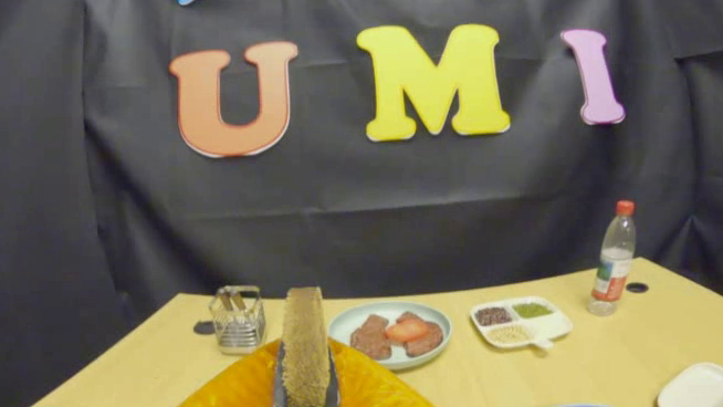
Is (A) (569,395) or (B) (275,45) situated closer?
(A) (569,395)

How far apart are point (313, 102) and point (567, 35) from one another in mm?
758

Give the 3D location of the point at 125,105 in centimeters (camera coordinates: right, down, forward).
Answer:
(-56.0, -26.3, 68.4)

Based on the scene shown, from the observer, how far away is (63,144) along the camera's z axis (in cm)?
58.6

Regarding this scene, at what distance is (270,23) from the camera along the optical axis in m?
0.754

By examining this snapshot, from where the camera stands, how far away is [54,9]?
18.50 inches

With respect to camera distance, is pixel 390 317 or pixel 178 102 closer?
pixel 390 317

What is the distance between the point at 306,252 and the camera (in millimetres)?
819

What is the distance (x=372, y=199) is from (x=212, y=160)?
0.384m

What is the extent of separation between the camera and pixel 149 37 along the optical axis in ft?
2.284

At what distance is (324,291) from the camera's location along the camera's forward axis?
0.833 m

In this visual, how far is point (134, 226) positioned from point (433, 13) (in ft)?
3.209

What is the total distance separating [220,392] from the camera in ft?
0.302

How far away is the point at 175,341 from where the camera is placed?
0.527 m

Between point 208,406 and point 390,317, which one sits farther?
point 390,317

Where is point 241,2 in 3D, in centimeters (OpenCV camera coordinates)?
(-29.5, -59.0, 73.7)

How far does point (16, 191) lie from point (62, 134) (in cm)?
20.2
